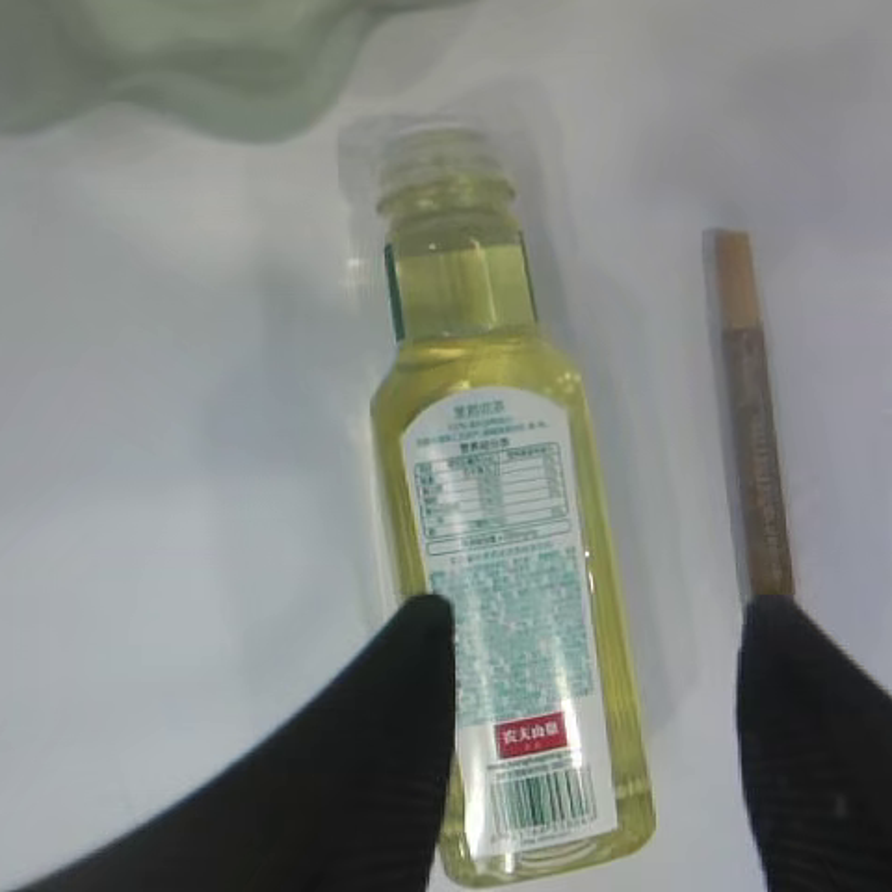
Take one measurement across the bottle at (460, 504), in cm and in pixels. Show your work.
Real size ≈ 5.7 cm
Edges: (382, 517), (601, 481)
Apparent size = √((601 − 382)² + (517 − 481)²) = 222 px
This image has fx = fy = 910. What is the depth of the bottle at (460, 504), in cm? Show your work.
Depth = focal length × real size ÷ apparent size = 910 × 5.7 ÷ 222 = 23.4 cm
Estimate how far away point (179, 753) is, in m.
0.277
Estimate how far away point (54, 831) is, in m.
0.272
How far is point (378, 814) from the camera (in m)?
0.082
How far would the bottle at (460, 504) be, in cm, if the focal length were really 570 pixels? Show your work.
Depth = focal length × real size ÷ apparent size = 570 × 5.7 ÷ 222 = 14.6 cm
